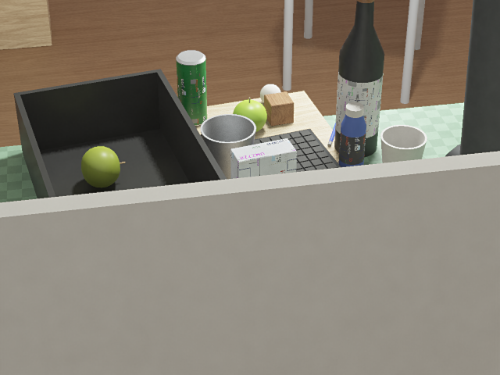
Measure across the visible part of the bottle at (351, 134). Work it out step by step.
Real span ≈ 4.1 cm
Endpoints: (341, 134), (365, 135)
Span in the image = √((365 - 341)² + (135 - 134)²) = 24 px
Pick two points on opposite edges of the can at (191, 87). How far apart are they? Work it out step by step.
Real span ≈ 5.1 cm
Endpoints: (178, 88), (206, 87)
Span in the image = √((206 - 178)² + (88 - 87)²) = 28 px
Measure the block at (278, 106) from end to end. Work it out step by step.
Real span ≈ 5.7 cm
Endpoints: (277, 93), (281, 123)
Span in the image = √((281 - 277)² + (123 - 93)²) = 30 px
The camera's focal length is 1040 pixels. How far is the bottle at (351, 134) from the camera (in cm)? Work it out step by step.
Distance from the camera = focal length × real span / span in the image = 1040 × 4.1 / 24 = 177.7 cm
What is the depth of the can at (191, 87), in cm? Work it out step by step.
Distance from the camera = focal length × real span / span in the image = 1040 × 5.1 / 28 = 189.4 cm
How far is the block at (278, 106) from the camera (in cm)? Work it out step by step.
Distance from the camera = focal length × real span / span in the image = 1040 × 5.7 / 30 = 197.6 cm
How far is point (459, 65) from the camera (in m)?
3.495
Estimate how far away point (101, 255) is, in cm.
83.9
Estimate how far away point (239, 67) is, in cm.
348.2
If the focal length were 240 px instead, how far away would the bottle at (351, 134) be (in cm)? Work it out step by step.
Distance from the camera = focal length × real span / span in the image = 240 × 4.1 / 24 = 41.0 cm
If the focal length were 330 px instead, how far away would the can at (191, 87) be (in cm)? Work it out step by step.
Distance from the camera = focal length × real span / span in the image = 330 × 5.1 / 28 = 60.1 cm
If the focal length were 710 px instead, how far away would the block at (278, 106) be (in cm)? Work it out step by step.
Distance from the camera = focal length × real span / span in the image = 710 × 5.7 / 30 = 134.9 cm
